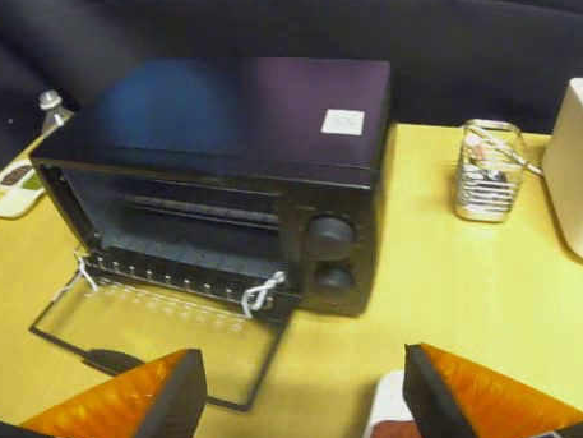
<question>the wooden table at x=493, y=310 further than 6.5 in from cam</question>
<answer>yes</answer>
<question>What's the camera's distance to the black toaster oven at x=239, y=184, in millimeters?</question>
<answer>305 mm</answer>
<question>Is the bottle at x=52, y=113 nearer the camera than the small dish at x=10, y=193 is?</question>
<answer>yes</answer>
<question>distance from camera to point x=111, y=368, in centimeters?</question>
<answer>37.3 cm</answer>
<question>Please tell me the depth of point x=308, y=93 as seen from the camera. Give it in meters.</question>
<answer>0.372 m</answer>
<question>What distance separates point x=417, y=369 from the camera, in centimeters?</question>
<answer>12.7 cm</answer>
